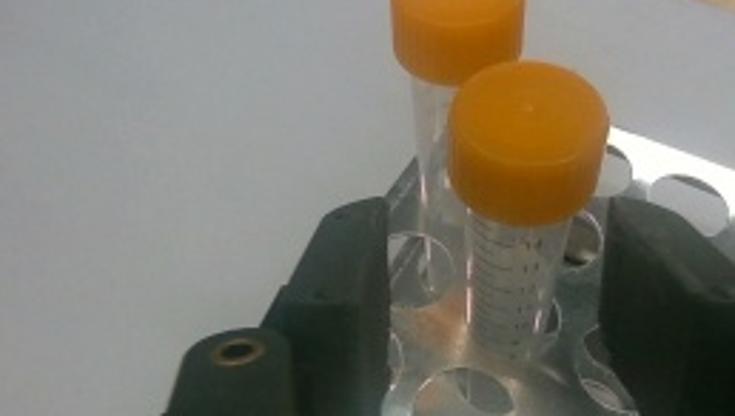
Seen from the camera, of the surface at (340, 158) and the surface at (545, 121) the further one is the surface at (340, 158).
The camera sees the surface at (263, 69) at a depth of 11.0 in.
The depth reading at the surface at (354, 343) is 3.0 in.
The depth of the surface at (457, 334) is 4.6 in.
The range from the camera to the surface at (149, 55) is 11.3 in.
